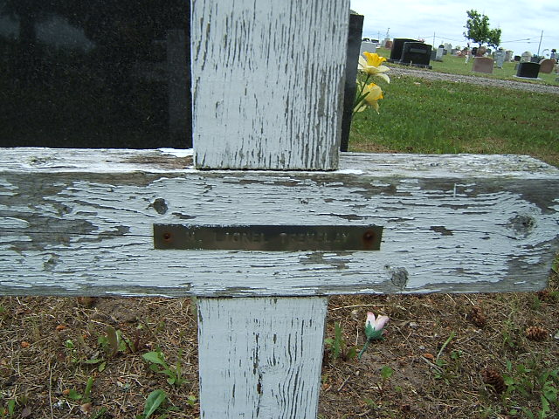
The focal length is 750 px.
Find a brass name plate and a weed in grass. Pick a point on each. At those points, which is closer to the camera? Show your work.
Brass name plate: at (267, 236), depth ≈ 52.9 cm
Weed in grass: at (165, 367), depth ≈ 79.8 cm
Depths: 52.9 < 79.8
Closer: brass name plate
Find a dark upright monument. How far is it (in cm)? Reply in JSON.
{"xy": [350, 77], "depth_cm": 113.5}
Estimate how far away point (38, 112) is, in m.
1.082
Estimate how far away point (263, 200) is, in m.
0.521
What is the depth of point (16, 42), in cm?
104.7
